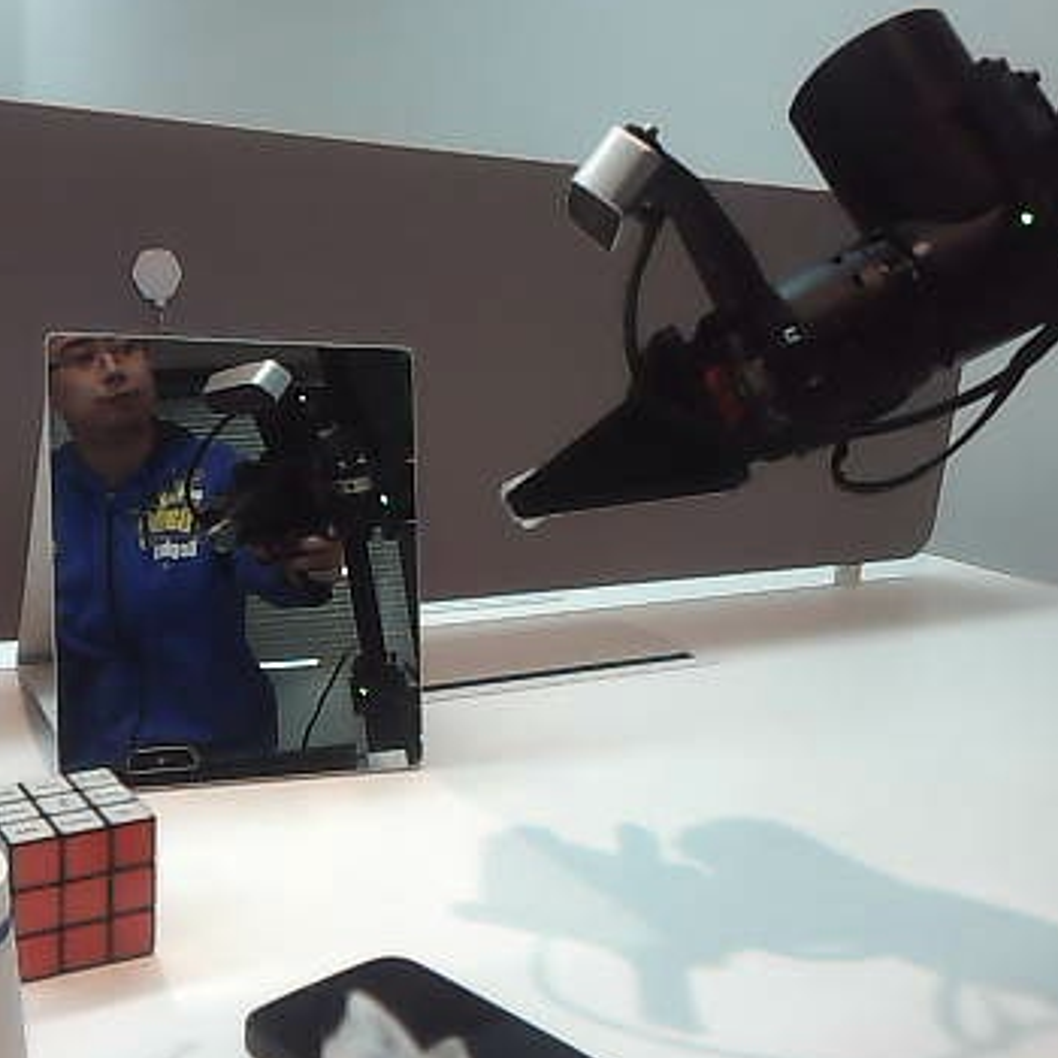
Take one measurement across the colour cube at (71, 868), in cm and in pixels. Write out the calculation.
Physical size ≈ 7.6 cm
Edge pixels: (52, 777), (93, 966)
Size in pixels = √((93 - 52)² + (966 - 777)²) = 193 px
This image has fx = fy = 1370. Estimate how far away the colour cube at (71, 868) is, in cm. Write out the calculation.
Depth = focal length × physical size / size in pixels = 1370 × 7.6 / 193 = 53.9 cm
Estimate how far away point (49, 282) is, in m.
0.810
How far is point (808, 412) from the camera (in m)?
0.463
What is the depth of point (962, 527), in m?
1.517
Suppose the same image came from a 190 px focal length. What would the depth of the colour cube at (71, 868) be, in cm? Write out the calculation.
Depth = focal length × physical size / size in pixels = 190 × 7.6 / 193 = 7.5 cm
